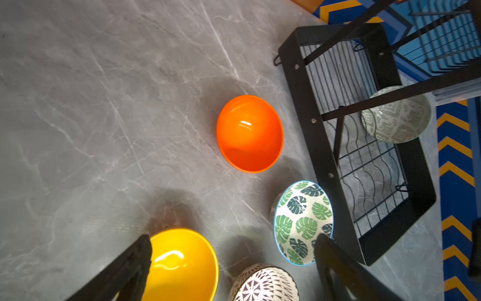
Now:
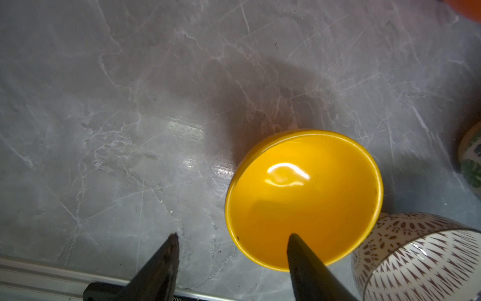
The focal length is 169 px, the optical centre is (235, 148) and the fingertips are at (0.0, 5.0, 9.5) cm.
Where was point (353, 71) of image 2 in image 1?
[206, 186]
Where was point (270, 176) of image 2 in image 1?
[164, 263]
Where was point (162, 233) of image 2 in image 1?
out of view
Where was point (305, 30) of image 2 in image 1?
[175, 171]
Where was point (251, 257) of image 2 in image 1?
out of view
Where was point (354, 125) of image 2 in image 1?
[214, 215]
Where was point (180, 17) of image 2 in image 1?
[98, 170]
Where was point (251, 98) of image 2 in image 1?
[146, 210]
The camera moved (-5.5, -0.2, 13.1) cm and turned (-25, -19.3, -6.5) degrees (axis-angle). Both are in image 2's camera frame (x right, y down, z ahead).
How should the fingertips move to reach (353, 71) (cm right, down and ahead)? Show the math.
Match in image 1: (206, 186)
Lens distortion: small
With the camera's turn undone = (206, 186) rotated by (25, 19.3, 6.5) degrees = (264, 110)
Disparity in x = 264 − 353 = -89 px
Pixels from centre = 264 − 235 = 29 px
Depth = (focal length × move right − pixels from centre × move ahead) ÷ disparity = (169 × (-5.5) − 29 × 13.1) ÷ (-89) = (-929.5 − 379.9) ÷ (-89) = -1309.4 ÷ (-89) = 14.7 cm
Right of the camera ≈ 10.3 cm
Down from the camera ≈ -6.3 cm
From the fingertips = (right, down, depth) − fingertips = (10.3, -6.3, 14.7) − (0.0, 5.0, 9.5) = (10.3, -11.3, 5.2) cm
Between the fingers? no
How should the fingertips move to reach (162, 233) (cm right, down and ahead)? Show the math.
Match in image 1: out of view, so can't triangulate
Estimated depth ≈ 19.8 cm
Right of the camera ≈ -8.6 cm
Down from the camera ≈ 9.4 cm
From the fingertips = (right, down, depth) − fingertips = (-8.6, 9.4, 19.8) − (0.0, 5.0, 9.5) = (-8.6, 4.4, 10.3) cm
Between the fingers? no
